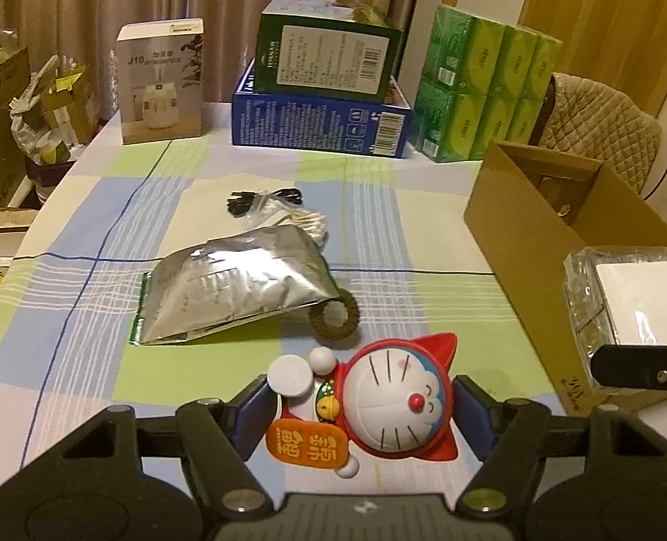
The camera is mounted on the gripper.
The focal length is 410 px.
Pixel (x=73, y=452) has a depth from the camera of 7 centimeters.
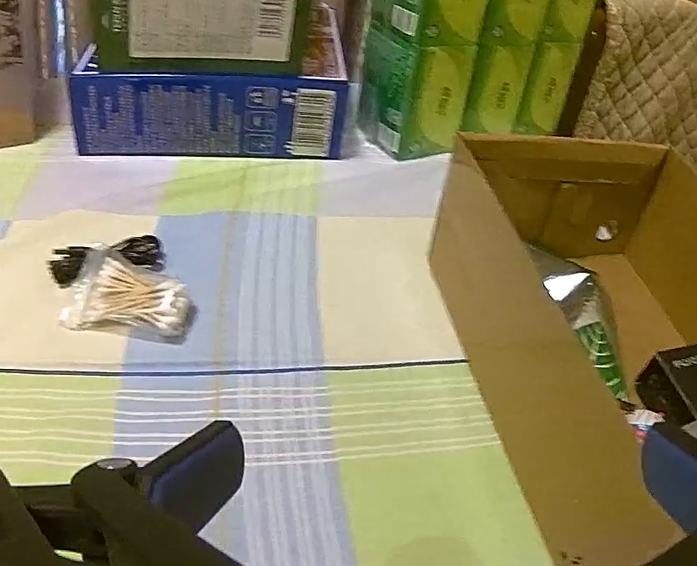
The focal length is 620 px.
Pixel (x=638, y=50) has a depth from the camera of 73 centimeters.
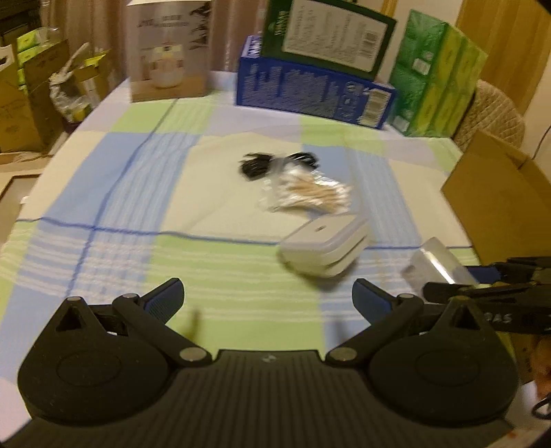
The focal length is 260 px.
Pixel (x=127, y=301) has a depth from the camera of 9 centimeters.
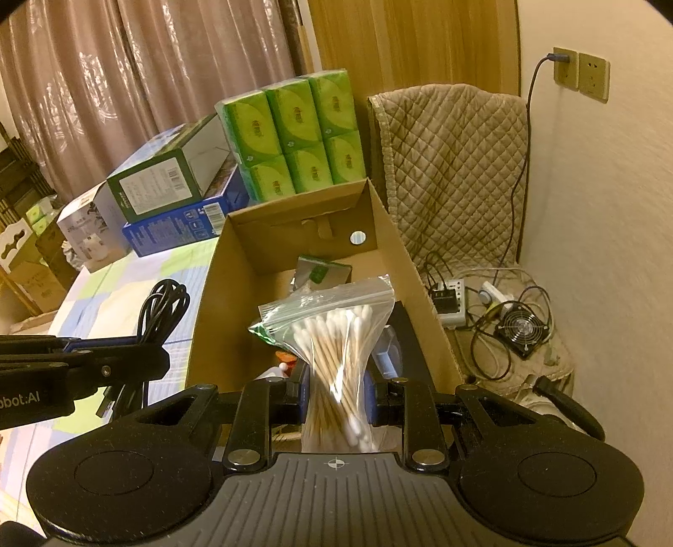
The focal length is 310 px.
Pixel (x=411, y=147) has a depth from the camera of 66 centimeters.
